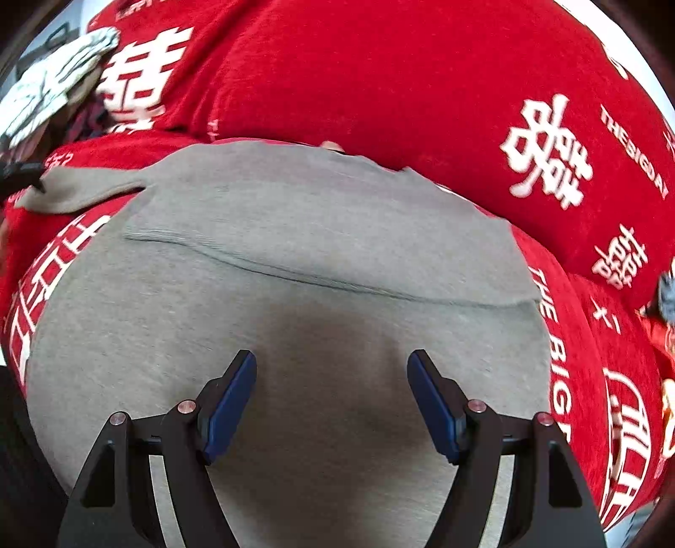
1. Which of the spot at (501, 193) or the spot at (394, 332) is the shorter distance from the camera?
The spot at (394, 332)
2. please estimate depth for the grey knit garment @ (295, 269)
Around 177 millimetres
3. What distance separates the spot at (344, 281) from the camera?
Around 178 millimetres
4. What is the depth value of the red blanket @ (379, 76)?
Around 271 millimetres
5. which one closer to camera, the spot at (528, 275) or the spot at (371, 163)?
The spot at (528, 275)
